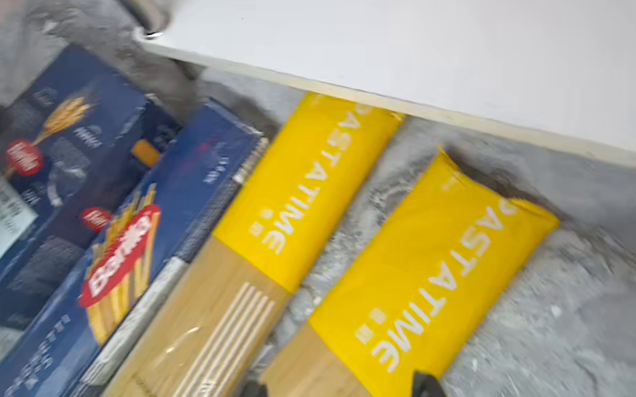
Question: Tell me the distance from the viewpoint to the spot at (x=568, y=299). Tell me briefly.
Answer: It's about 0.289 metres away.

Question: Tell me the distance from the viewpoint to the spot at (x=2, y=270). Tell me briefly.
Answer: It's about 0.352 metres away.

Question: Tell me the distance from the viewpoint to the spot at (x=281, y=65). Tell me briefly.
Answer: It's about 0.342 metres away.

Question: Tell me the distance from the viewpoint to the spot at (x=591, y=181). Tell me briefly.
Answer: It's about 0.306 metres away.

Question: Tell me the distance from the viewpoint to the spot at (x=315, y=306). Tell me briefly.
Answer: It's about 0.341 metres away.

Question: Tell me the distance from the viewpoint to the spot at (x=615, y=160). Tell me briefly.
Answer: It's about 0.254 metres away.

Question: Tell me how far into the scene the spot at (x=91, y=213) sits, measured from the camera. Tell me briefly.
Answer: Roughly 0.377 metres.

